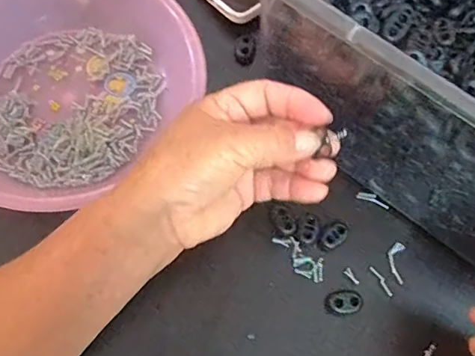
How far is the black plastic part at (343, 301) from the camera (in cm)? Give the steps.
Edge pixels: (323, 303), (363, 303)
Actual span ~ 2.6 cm
Span in the image = 363 - 323 = 40 px
Focal length ~ 480 px
Depth = focal length * actual span / span in the image = 480 * 2.6 / 40 = 31.2 cm
